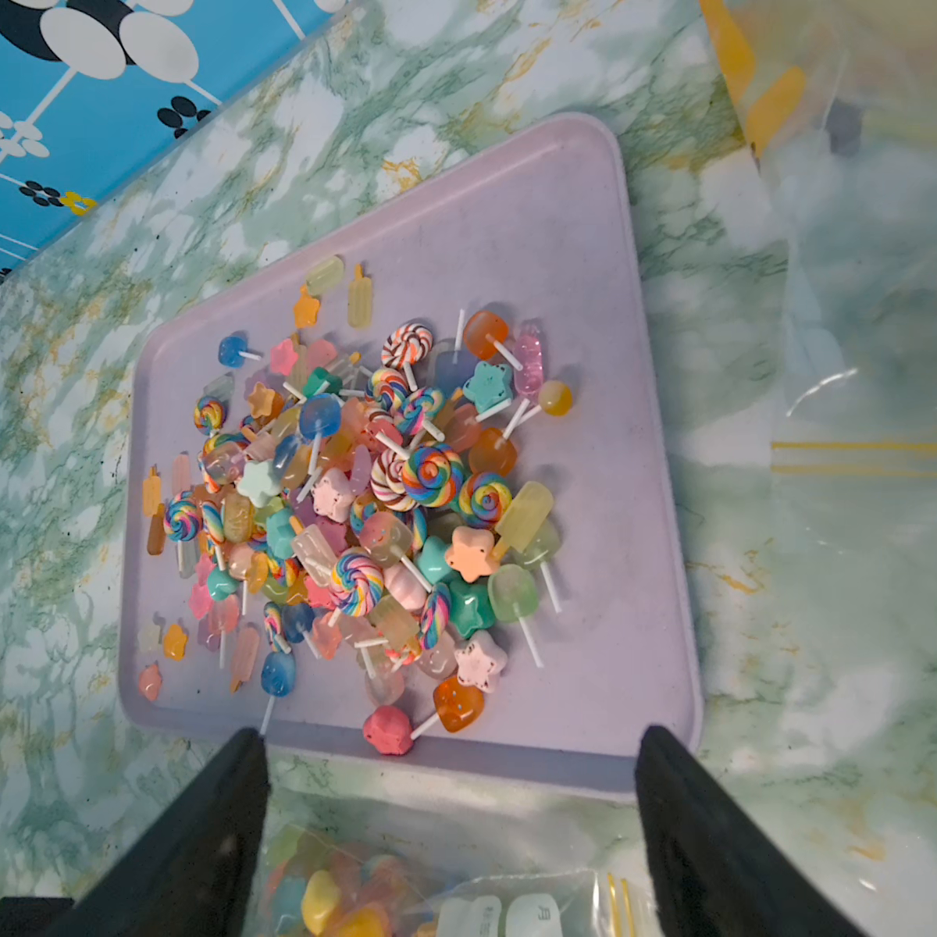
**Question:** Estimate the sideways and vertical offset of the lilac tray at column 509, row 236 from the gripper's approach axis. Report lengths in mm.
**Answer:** 34 right, 64 up

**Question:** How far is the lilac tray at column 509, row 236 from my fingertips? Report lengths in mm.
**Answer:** 226

